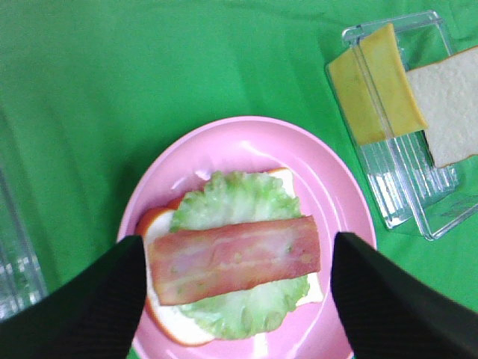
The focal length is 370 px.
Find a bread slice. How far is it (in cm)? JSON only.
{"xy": [445, 85], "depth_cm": 37.0}
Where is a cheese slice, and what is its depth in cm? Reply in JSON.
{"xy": [372, 125], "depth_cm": 33.1}
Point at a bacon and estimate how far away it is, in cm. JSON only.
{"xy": [195, 265], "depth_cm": 23.5}
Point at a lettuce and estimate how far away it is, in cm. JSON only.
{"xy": [234, 197], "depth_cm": 26.1}
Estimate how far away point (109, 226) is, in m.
0.246
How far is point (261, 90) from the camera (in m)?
0.320
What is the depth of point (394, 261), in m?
0.359
